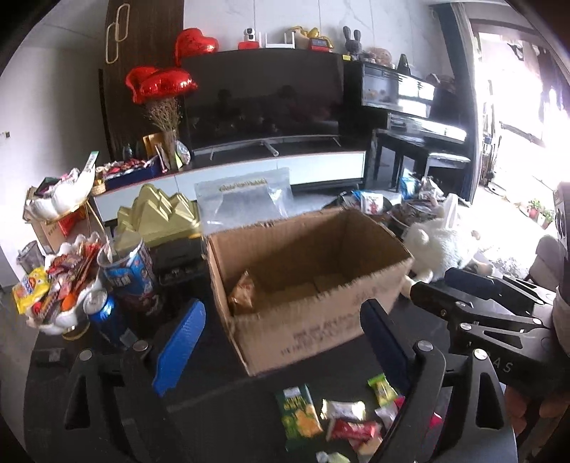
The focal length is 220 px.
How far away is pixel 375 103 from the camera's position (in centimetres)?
135.0

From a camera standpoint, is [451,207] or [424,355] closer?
[424,355]

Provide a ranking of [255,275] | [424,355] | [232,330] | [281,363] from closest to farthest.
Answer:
[424,355] < [232,330] < [281,363] < [255,275]

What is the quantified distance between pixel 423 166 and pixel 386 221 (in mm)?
1343

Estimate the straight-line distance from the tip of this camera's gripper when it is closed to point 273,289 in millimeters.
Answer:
258

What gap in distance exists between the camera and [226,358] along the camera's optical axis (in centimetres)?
29.2

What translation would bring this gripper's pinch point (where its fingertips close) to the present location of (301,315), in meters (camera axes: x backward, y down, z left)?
(-0.073, 0.036, -0.018)

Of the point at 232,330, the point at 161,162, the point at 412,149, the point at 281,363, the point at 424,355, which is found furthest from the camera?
the point at 412,149

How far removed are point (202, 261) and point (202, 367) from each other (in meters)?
0.184

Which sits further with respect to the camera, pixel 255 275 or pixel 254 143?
pixel 254 143

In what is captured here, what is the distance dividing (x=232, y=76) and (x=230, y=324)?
1.556 m

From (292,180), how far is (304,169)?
0.357 feet

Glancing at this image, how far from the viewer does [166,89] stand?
2.914ft

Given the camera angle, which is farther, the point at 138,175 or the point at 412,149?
the point at 412,149

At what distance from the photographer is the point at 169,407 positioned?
215mm

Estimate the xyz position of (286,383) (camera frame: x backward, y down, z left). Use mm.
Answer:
(-261, 197, -6)

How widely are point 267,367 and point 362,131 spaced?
65.65 inches

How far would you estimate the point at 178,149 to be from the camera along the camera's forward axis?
4.110 feet

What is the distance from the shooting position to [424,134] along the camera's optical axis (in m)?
1.316

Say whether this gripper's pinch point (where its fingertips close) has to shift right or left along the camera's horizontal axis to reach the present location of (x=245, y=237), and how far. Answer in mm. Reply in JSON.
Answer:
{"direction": "left", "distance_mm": 52}

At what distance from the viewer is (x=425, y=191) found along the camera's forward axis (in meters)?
0.520

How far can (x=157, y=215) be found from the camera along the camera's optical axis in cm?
38.5

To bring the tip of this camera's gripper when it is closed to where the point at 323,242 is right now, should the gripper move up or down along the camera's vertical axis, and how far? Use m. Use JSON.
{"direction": "up", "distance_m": 0.035}

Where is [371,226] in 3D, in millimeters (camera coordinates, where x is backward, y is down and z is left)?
(-309, -24, -133)

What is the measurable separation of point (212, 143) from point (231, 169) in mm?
351

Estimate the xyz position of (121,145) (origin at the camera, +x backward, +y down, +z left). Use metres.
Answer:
(-1.230, -0.745, 1.241)

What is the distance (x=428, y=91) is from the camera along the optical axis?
4.384 ft
